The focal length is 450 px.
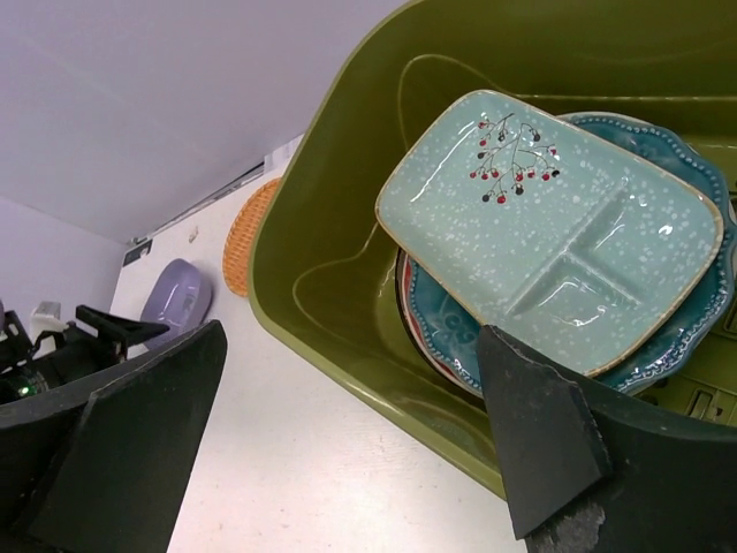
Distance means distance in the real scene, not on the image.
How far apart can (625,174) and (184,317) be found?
624 mm

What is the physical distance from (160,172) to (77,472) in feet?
2.639

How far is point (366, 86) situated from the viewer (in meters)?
0.375

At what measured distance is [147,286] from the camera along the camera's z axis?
0.831m

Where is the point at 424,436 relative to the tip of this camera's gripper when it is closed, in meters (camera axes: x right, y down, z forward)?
(0.032, 0.054, 0.058)

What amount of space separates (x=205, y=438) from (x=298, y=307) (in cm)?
32.3

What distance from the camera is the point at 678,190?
248 mm

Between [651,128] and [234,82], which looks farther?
[234,82]

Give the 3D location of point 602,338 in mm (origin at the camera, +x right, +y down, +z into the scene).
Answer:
(130, 30, 249)

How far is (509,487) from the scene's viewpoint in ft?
0.382

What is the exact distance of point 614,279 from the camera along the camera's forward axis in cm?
25.6

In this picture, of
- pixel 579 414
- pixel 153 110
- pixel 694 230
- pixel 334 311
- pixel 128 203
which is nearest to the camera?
pixel 579 414

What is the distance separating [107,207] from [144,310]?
276 mm

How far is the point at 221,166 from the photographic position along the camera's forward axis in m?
0.771

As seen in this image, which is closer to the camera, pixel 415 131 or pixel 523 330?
pixel 523 330

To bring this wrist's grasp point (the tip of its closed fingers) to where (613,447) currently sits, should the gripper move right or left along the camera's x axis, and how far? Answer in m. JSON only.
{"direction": "right", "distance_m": 0.043}

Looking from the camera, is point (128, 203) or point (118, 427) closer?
point (118, 427)

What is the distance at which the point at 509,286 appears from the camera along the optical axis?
0.283m

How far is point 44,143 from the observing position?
2.342 ft

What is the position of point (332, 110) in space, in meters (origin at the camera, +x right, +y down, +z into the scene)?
(-0.030, -0.141, 0.365)

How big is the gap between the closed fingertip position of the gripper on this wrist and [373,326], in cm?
27.6

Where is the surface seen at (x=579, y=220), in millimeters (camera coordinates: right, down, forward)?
(128, -38, 272)

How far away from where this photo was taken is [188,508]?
548 mm

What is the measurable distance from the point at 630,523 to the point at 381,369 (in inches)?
9.91

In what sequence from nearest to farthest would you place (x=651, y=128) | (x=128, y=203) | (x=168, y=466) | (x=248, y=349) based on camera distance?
(x=168, y=466) → (x=651, y=128) → (x=248, y=349) → (x=128, y=203)

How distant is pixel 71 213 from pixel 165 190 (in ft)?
0.741

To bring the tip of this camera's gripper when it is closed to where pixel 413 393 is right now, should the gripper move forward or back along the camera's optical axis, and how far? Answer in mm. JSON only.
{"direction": "forward", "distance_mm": 134}
